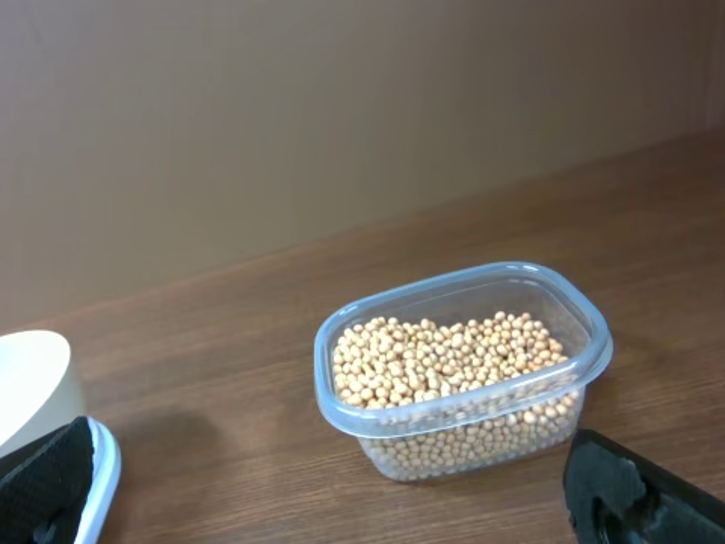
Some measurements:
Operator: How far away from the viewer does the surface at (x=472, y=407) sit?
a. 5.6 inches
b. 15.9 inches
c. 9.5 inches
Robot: c
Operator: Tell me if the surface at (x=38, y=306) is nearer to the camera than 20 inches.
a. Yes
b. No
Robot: b
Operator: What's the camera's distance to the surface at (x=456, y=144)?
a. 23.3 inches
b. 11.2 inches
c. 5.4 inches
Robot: a
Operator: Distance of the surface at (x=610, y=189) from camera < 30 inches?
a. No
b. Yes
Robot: b
